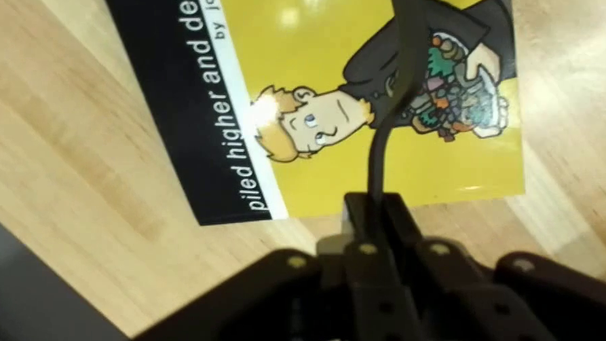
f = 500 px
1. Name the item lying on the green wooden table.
A book, but the table is light brown.
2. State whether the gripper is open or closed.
It appears closed.
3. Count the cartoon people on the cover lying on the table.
There is one cartoon person on the cover.
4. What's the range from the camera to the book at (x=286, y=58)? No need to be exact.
Roughly 248 millimetres.
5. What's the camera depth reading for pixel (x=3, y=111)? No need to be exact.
Roughly 325 millimetres.
